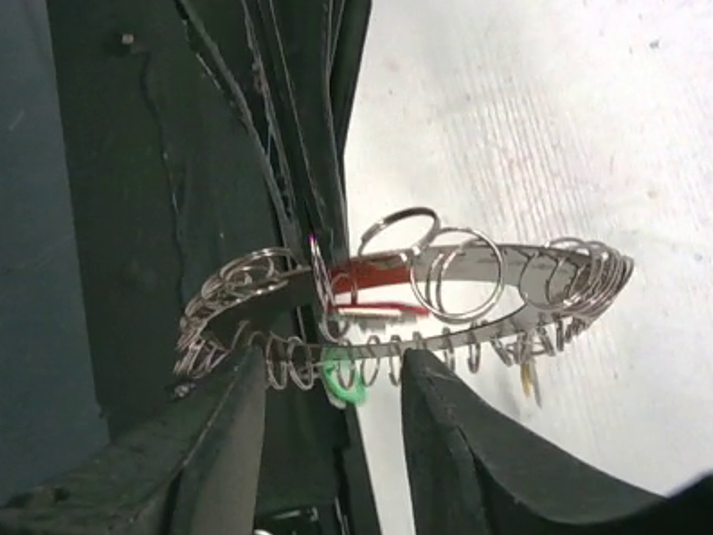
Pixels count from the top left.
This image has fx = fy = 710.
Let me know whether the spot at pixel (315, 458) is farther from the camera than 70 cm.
No
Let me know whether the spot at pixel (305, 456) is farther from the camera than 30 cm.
Yes
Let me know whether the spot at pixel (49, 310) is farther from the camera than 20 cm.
Yes
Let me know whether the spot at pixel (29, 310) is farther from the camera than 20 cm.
Yes
